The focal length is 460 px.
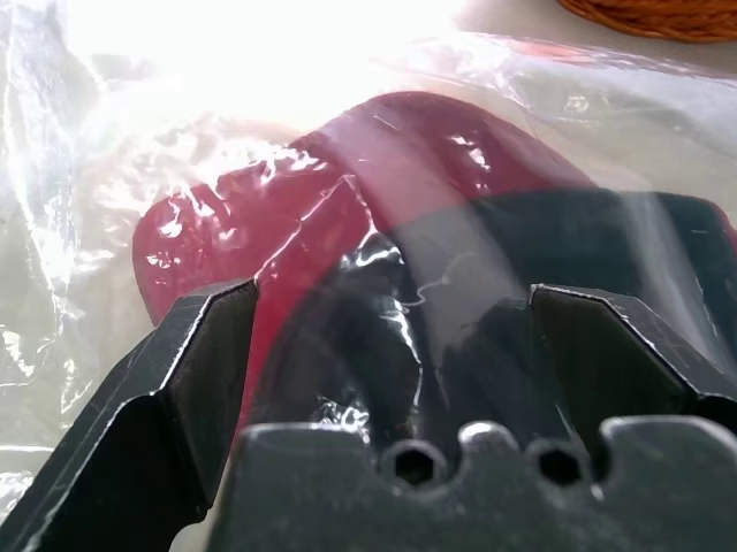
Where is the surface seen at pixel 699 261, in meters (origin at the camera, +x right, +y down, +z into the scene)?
(0.101, -0.004, 0.133)

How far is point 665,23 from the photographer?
0.728ft

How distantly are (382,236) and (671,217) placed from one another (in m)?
0.091

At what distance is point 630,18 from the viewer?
228 mm

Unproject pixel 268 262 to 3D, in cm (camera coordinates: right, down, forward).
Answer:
(-2.8, -0.4, 13.8)

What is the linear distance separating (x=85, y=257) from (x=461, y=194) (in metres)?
0.130

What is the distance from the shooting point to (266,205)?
0.150 meters

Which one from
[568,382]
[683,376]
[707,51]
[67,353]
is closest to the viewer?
[683,376]

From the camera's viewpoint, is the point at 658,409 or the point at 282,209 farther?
the point at 282,209

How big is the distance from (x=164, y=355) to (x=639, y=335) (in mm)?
71

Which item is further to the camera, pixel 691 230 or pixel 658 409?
pixel 691 230

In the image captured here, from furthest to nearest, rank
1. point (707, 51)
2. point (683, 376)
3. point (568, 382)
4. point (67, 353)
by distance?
point (707, 51)
point (67, 353)
point (568, 382)
point (683, 376)

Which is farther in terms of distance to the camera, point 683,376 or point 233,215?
point 233,215

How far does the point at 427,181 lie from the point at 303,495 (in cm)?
12.6

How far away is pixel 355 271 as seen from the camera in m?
0.138

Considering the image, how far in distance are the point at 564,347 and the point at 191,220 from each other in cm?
11.4

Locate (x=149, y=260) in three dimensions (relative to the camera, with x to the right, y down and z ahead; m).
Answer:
(-0.067, -0.005, 0.143)

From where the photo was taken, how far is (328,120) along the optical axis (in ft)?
0.610

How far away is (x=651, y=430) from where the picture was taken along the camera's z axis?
5.4 centimetres

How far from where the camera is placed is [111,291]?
14.8 centimetres

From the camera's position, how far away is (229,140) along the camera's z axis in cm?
17.9

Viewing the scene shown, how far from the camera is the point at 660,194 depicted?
0.145 meters
